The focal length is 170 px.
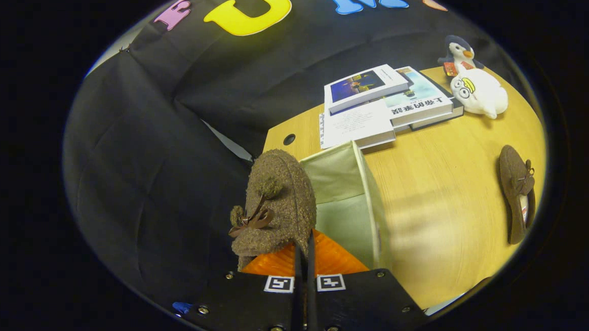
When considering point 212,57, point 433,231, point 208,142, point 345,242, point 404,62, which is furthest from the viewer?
point 208,142

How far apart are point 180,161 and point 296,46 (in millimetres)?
759

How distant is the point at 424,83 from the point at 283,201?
474 millimetres

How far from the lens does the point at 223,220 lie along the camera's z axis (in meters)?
0.764

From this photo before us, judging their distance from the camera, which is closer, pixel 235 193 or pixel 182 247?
pixel 182 247

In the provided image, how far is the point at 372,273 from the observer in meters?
0.061

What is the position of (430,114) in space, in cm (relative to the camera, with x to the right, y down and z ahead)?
(29.5, -13.1, 25.8)

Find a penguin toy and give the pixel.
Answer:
(457, 52)

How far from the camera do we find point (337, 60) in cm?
52.0

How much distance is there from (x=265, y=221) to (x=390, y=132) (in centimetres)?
31.0

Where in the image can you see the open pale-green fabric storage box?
(365, 191)

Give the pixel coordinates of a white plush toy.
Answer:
(478, 92)

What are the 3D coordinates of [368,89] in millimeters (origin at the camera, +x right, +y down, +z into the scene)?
(186, -225, 356)

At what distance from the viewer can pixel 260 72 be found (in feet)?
1.946

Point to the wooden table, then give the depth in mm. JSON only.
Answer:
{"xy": [442, 206], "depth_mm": 202}

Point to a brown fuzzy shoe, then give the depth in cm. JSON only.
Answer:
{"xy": [279, 202], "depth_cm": 13.6}

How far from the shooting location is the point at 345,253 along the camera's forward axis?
93 mm

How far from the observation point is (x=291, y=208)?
0.425 ft

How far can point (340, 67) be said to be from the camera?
1.792 ft

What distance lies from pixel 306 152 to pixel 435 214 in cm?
42.3

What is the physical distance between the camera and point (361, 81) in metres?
0.400

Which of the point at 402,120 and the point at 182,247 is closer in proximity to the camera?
the point at 402,120
